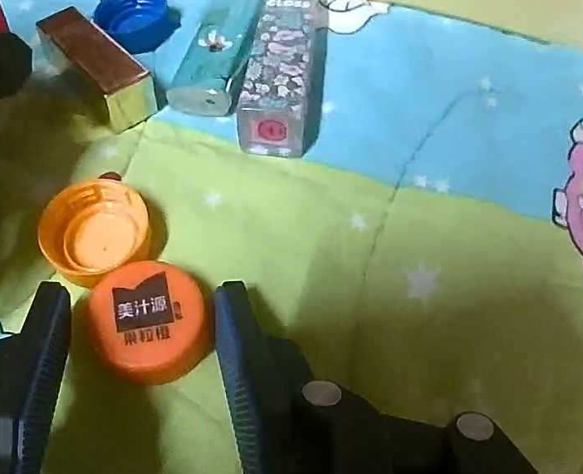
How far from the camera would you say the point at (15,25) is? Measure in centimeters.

Approximately 18.6 centimeters.

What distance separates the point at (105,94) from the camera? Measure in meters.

Approximately 0.148 meters.

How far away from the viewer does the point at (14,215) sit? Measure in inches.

Approximately 5.5 inches.

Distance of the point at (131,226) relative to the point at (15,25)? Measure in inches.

Approximately 5.0 inches.

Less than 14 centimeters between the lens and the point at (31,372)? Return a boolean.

True

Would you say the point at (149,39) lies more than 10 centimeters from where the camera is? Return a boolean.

True

